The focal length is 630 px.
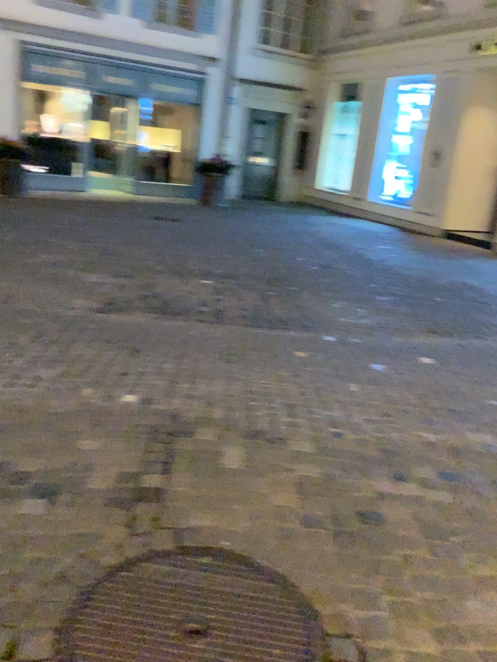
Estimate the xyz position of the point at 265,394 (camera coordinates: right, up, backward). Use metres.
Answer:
(0.09, -0.34, -3.44)

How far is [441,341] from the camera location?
4783 mm

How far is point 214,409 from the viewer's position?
3.20m

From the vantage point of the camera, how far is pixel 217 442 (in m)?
2.87

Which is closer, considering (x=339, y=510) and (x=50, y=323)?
(x=339, y=510)

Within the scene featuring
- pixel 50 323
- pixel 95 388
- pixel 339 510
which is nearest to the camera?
pixel 339 510

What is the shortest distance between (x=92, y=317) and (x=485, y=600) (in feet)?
10.8

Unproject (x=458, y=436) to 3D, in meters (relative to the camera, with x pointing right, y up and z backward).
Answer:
(1.05, -0.52, -3.16)

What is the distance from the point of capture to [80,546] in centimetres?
212

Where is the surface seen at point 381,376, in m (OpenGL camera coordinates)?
(0.81, -0.28, -3.88)

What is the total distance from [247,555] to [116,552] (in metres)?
0.43

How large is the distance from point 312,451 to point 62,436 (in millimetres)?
1099

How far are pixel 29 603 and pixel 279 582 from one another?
29.4 inches

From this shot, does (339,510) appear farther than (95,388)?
No

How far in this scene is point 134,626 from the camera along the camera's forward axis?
5.95ft

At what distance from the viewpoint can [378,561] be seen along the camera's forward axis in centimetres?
217

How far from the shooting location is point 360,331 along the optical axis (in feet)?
15.9

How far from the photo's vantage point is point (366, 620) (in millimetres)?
1901

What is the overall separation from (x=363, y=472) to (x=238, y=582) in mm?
894

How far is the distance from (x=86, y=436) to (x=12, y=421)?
1.15 ft

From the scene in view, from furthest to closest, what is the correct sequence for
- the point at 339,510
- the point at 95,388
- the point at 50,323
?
1. the point at 50,323
2. the point at 95,388
3. the point at 339,510

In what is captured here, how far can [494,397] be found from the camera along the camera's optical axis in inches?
147
